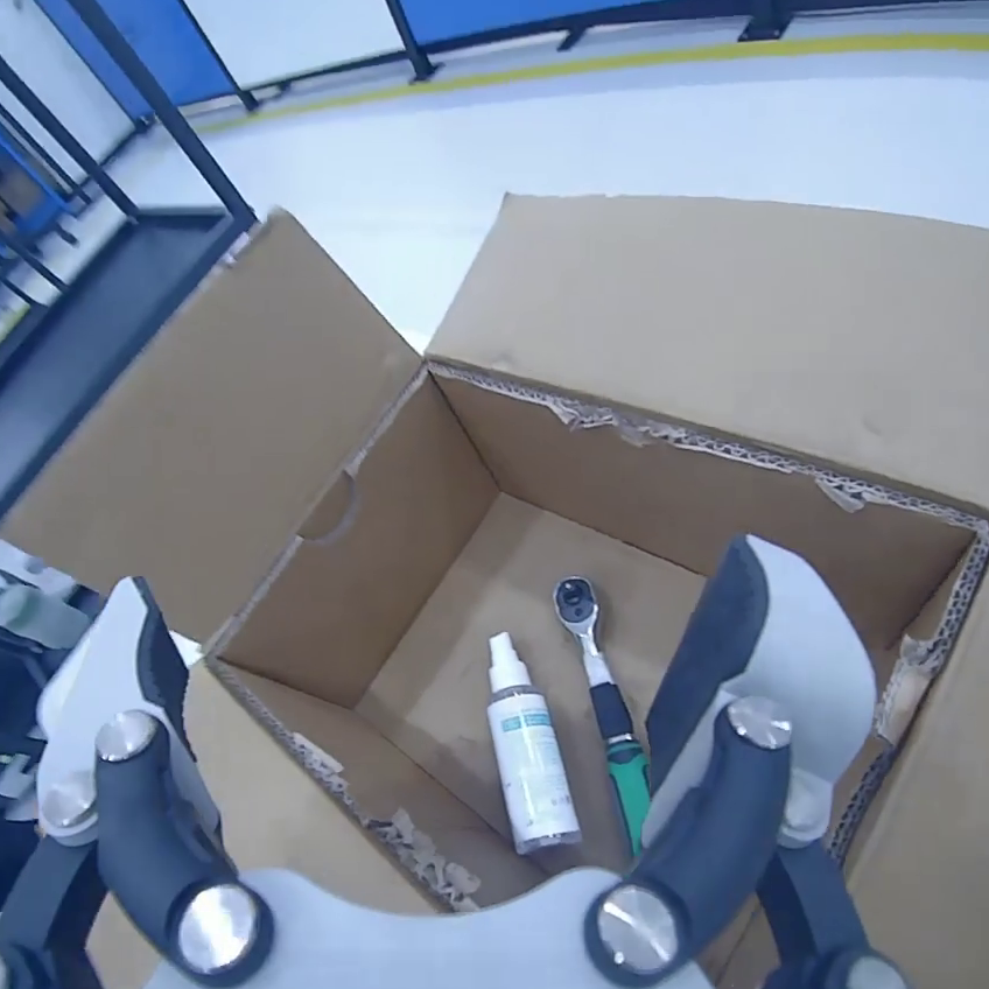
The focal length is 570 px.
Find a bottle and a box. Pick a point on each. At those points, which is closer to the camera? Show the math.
Bottle: at (537, 791), depth ≈ 33.0 cm
Box: at (640, 385), depth ≈ 28.1 cm
Compare the depths: 28.1 < 33.0
Answer: box
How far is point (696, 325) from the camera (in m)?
0.28
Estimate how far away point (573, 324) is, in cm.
31.3
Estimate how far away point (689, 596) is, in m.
0.38
